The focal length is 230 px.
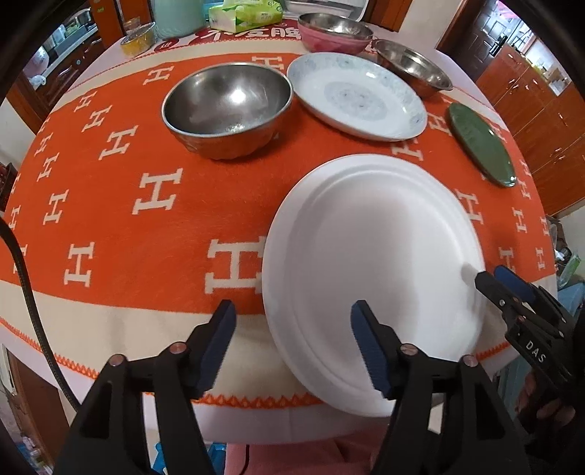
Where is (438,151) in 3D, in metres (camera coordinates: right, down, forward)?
(0.195, -0.128, 0.231)

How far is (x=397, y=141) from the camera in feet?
0.730

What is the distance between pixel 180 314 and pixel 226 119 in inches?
6.71

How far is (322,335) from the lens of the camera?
15.6cm

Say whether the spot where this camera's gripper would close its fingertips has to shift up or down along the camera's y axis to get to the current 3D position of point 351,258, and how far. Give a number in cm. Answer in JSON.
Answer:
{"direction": "up", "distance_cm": 2.7}

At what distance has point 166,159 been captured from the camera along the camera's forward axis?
0.186 meters

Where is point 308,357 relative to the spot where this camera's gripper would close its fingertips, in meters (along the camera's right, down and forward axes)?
(0.012, 0.039, 0.008)

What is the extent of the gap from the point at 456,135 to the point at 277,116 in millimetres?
304

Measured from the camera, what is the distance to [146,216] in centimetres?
16.9

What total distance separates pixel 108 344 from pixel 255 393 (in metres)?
0.136

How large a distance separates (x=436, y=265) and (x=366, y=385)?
0.415ft

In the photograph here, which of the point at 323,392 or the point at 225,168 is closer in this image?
the point at 323,392

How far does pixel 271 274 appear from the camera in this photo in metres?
0.151

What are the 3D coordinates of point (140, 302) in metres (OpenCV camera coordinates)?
(-0.122, 0.044, 0.150)

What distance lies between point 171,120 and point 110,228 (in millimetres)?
114

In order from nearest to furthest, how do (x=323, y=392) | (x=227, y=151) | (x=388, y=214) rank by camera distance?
(x=323, y=392) < (x=227, y=151) < (x=388, y=214)

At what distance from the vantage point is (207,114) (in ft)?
0.548

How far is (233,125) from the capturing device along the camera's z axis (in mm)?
174

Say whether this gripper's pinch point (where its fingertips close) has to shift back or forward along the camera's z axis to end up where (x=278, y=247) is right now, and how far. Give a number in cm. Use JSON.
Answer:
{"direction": "forward", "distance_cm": 2.6}

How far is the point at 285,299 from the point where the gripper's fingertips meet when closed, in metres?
0.017

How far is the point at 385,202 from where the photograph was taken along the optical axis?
191 mm

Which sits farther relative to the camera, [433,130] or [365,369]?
[433,130]

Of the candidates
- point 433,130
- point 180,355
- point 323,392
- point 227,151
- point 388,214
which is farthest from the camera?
point 433,130

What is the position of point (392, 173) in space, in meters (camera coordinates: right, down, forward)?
(0.096, -0.070, 0.189)

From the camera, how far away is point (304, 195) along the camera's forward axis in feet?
0.556

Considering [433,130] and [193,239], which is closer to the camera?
[193,239]

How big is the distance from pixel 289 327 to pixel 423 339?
0.401ft
